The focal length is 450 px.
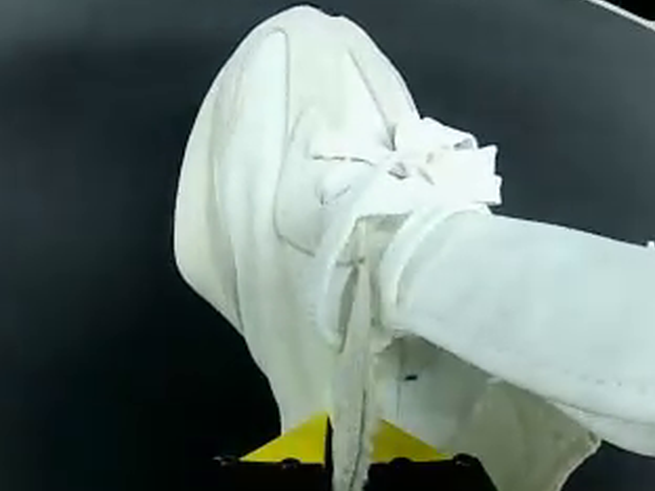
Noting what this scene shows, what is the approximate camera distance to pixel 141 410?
21.9 centimetres

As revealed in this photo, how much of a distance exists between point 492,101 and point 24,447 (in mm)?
396

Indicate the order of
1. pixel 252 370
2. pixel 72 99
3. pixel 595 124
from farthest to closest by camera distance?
pixel 595 124 > pixel 72 99 > pixel 252 370

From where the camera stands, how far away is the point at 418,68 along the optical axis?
1.001 ft

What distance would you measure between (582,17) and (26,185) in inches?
20.24

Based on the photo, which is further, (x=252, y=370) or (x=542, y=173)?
(x=542, y=173)

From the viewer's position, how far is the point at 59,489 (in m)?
0.198

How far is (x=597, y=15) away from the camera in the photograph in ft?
1.173

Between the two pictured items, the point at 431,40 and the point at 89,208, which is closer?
the point at 89,208

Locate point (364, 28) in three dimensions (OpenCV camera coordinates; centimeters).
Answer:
(2.7, -16.9, 31.5)

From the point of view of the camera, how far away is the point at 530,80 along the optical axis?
31.2 centimetres

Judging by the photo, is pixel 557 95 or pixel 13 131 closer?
pixel 13 131

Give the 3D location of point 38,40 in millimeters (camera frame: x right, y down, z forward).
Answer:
(-260, -181, 303)

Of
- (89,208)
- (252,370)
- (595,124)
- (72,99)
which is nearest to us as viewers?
(252,370)

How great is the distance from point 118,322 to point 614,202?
1.137 ft

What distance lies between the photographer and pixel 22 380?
0.712 feet

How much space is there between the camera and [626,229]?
27.4 cm

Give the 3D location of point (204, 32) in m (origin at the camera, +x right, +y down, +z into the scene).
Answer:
(-0.097, -0.165, 0.307)

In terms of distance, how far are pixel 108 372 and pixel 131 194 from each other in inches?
4.34

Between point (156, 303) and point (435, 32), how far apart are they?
11.28 inches

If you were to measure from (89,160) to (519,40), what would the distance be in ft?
1.154

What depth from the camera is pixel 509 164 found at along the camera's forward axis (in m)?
0.283

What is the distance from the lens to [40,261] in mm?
242
